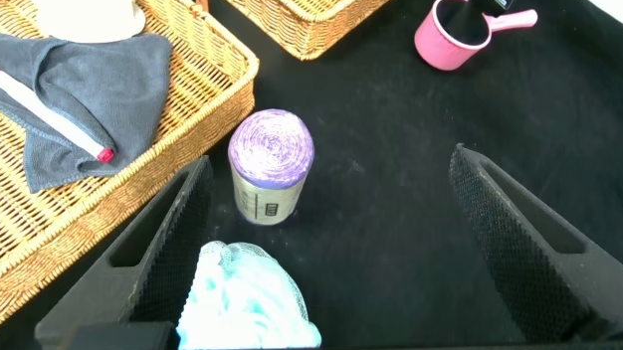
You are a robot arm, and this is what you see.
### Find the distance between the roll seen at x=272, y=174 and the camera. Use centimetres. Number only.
22.7

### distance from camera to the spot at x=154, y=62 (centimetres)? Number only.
34.2

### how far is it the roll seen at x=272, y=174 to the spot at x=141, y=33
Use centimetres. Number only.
27.5

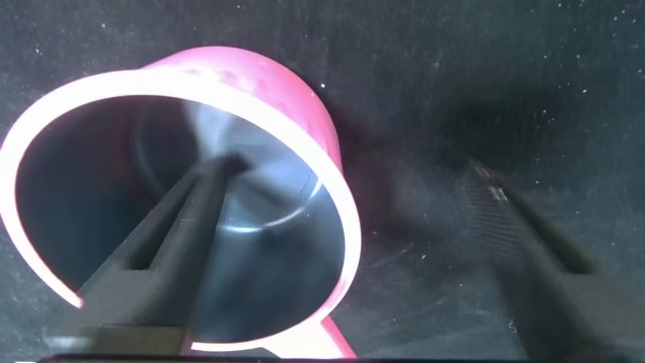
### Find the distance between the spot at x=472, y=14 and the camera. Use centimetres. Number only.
9.8

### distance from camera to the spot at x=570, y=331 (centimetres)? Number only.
7.0

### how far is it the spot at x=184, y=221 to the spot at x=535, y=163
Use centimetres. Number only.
12.7

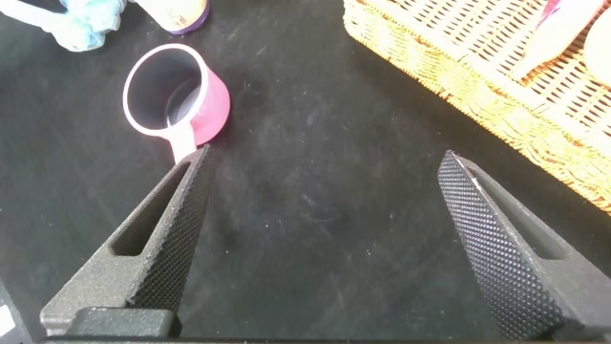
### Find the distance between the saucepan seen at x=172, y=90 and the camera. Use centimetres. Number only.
34.2

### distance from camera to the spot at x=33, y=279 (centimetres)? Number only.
34.3

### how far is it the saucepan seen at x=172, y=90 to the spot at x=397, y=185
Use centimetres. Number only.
26.0

